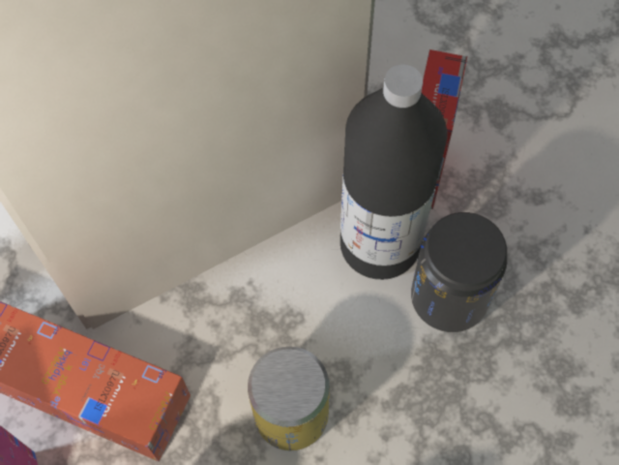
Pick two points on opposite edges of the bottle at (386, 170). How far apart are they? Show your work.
Real size ≈ 8.5 cm
Edges: (345, 161), (436, 182)
Apparent size = √((436 - 345)² + (182 - 161)²) = 93 px
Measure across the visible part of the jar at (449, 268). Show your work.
Real size ≈ 7.9 cm
Edges: (418, 258), (498, 285)
Apparent size = √((498 - 418)² + (285 - 258)²) = 84 px
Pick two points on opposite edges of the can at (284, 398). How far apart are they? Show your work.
Real size ≈ 7.0 cm
Edges: (250, 398), (328, 398)
Apparent size = 328 - 250 = 78 px
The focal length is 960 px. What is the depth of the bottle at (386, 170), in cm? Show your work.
Distance = focal length × real size / apparent size = 960 × 8.5 / 93 = 87.7 cm
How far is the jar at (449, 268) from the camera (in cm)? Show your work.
Distance = focal length × real size / apparent size = 960 × 7.9 / 84 = 90.3 cm
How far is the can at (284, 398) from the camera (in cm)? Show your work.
Distance = focal length × real size / apparent size = 960 × 7.0 / 78 = 86.2 cm
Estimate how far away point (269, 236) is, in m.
1.037
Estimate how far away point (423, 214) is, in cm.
90.5
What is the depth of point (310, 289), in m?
1.015
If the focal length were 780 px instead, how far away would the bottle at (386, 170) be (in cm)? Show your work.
Distance = focal length × real size / apparent size = 780 × 8.5 / 93 = 71.3 cm
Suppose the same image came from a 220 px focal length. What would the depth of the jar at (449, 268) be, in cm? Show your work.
Distance = focal length × real size / apparent size = 220 × 7.9 / 84 = 20.7 cm
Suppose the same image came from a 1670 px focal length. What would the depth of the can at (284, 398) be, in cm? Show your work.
Distance = focal length × real size / apparent size = 1670 × 7.0 / 78 = 149.9 cm
